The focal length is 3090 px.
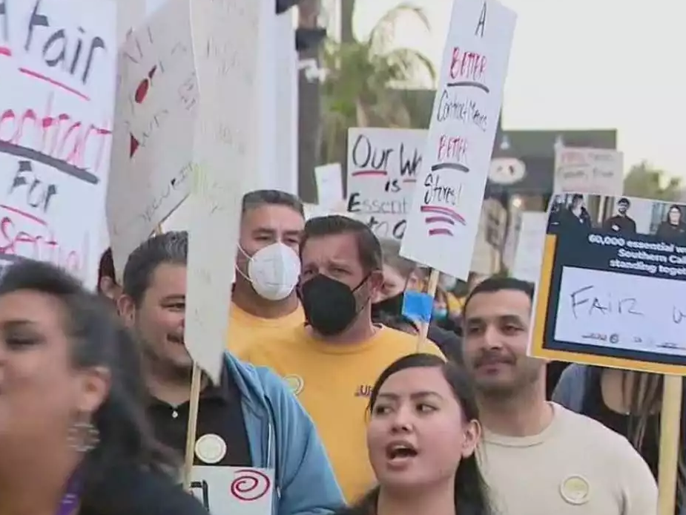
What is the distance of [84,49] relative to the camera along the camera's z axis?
24.0 feet

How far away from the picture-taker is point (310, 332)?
9.49 metres

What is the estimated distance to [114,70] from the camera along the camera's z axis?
299 inches

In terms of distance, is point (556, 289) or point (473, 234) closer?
point (556, 289)

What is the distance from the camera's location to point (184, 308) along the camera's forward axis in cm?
738

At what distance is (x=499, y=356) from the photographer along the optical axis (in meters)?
8.52

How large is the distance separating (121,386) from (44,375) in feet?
0.91

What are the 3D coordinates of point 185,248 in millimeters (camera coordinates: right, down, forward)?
(-392, -23, 7661)

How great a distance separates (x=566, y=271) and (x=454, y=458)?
2.67 m

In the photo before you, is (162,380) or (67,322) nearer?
(67,322)

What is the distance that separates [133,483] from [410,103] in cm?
7038

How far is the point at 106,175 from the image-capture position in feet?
24.4

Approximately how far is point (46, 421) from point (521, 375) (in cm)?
367

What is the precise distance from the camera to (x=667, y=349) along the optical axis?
9.30 m

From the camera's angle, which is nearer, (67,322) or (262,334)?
(67,322)

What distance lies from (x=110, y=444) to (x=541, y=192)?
5666 centimetres

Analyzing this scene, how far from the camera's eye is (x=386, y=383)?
6759 millimetres

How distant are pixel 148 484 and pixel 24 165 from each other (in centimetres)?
216

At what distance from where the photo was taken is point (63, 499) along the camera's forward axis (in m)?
4.88

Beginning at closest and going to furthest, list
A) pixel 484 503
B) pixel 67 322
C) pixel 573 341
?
pixel 67 322, pixel 484 503, pixel 573 341

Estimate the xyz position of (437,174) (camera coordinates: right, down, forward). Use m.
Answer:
(0.34, -0.31, 11.32)

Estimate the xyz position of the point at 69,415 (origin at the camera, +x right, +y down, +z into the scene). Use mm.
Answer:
(-439, 254, 4958)

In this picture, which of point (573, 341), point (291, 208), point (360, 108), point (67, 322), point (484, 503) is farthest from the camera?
point (360, 108)
